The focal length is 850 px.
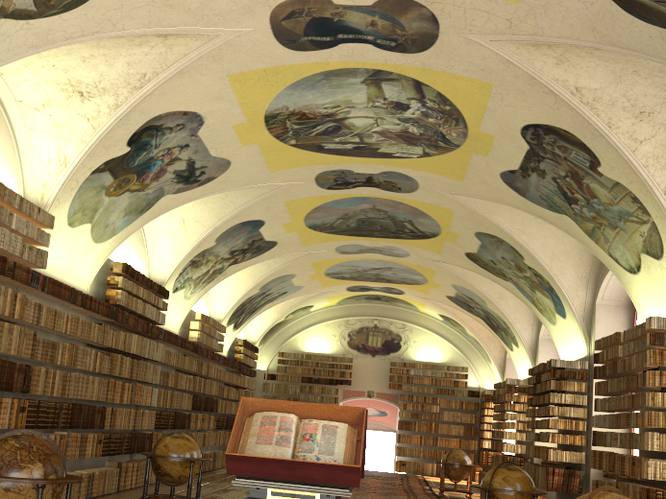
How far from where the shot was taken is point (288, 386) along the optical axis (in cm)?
3802

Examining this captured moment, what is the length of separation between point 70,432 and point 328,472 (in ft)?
31.3

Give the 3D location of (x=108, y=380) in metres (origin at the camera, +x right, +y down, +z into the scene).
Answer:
(-4.68, 2.73, 17.36)

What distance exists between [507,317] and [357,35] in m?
17.7

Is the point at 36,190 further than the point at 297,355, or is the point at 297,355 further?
the point at 297,355

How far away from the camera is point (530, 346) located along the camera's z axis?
29.0 m

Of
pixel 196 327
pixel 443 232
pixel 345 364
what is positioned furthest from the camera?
pixel 345 364

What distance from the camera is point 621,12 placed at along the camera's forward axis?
33.6 feet

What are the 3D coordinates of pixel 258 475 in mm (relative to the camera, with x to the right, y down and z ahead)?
(-698, 2109, 7839)

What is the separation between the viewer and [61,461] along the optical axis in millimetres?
8652

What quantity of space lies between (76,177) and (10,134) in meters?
1.31

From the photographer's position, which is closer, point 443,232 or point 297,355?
point 443,232

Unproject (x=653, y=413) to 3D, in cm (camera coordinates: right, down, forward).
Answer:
(473, 243, 1288)

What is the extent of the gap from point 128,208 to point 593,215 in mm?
8966

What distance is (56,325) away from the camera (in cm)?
1447

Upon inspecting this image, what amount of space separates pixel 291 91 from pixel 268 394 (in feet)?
84.7

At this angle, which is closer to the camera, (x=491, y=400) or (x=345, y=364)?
(x=491, y=400)

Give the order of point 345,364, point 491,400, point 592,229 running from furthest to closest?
point 345,364 → point 491,400 → point 592,229

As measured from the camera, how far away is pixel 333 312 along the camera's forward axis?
129 ft

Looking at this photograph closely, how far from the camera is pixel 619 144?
13.2m

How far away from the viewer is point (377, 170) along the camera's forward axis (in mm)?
19300

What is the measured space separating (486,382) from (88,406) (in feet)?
82.3

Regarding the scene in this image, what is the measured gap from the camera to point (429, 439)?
122ft
